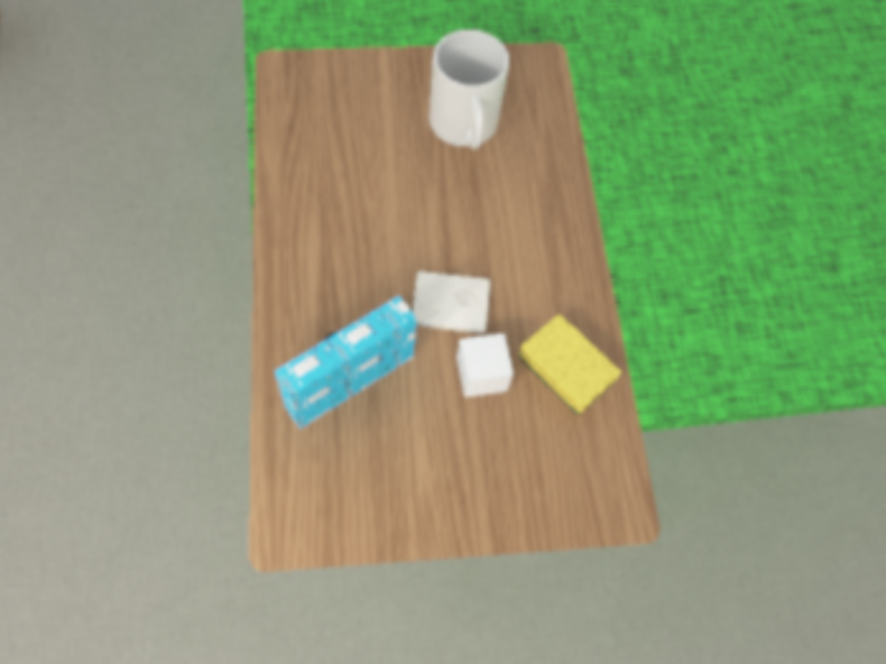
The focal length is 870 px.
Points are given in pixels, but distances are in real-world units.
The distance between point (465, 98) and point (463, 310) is 25.1 cm.
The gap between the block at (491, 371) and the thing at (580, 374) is 2.1 cm.
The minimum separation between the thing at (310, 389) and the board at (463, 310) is 2.2 cm.
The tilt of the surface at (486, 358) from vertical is 90 deg.
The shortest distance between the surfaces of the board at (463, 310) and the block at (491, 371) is 2.5 cm.
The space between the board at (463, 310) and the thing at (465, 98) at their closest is 16.4 cm.
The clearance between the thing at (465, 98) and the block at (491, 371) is 24.9 cm.
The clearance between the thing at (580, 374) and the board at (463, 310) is 4.6 cm.
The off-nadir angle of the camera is 25 deg.
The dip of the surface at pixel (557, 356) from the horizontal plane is 1 deg.
